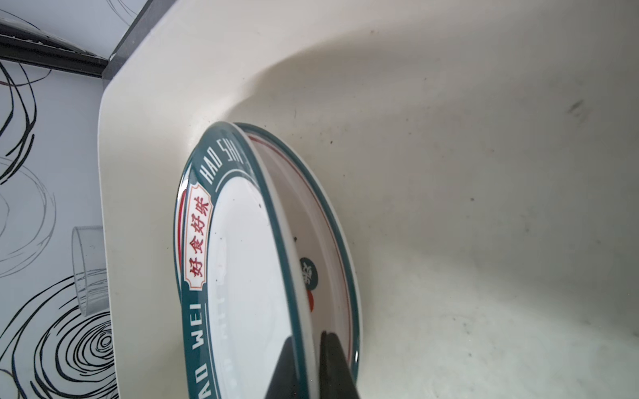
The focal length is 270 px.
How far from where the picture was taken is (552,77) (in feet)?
0.287

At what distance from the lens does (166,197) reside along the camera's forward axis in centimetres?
24.6

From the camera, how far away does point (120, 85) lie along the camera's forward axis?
0.568ft

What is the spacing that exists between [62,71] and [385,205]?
2.324ft

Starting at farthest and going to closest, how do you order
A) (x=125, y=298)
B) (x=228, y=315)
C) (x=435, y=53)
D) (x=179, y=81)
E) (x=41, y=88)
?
(x=41, y=88) → (x=125, y=298) → (x=228, y=315) → (x=179, y=81) → (x=435, y=53)

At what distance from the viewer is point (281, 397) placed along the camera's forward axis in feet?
0.215

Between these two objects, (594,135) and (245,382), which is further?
(245,382)

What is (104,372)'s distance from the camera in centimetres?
58.0

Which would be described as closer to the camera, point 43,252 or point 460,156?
point 460,156

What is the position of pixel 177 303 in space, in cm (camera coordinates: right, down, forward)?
(-13.9, 9.4, 25.8)

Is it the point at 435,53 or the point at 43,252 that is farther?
the point at 43,252

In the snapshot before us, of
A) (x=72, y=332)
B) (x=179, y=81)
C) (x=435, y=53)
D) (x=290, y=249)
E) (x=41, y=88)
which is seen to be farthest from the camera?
(x=72, y=332)

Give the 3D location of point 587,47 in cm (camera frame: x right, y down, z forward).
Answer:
(8.0, -4.2, 8.2)

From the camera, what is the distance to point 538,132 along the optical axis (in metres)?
0.092

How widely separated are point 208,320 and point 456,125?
21.0cm

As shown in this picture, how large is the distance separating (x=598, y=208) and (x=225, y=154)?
0.505ft

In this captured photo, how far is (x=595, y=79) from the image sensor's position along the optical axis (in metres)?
0.082

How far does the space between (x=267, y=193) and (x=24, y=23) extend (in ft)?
2.217

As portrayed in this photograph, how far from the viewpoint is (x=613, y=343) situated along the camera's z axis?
0.282ft

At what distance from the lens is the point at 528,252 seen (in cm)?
9.7

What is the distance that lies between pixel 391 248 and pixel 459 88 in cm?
7.0

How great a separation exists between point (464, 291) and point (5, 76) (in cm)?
75.5

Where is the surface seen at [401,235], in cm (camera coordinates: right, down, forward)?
(3.8, 1.5, 12.7)
